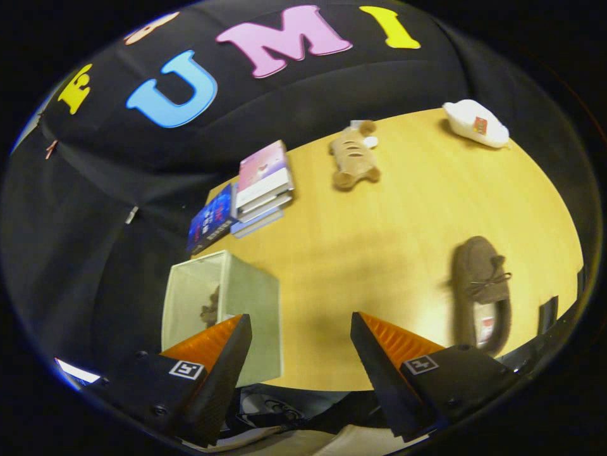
Question: The brown plush toy at (355, 158) from the brown shoe at (210, 308), distance (meters)?
Answer: 0.535 m

Question: How far back from the lens is the spot at (477, 211) (meters)?
Answer: 0.305 m

Question: Is the wooden table at (384, 240) farther from the camera than the blue book at (212, 218), or is it the other way around?
Answer: The blue book

Question: Tell me how far into the scene the brown plush toy at (355, 158) sits, measured from the camera. Use meters.
Answer: 0.457 m

Question: Quick check: how far is the pale fabric storage box at (245, 304) from the wooden table at (384, 240) (meters)?
Answer: 0.291 m

